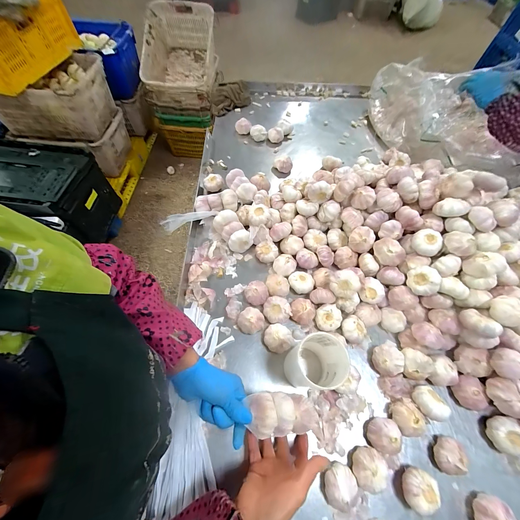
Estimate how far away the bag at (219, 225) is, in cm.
62.8
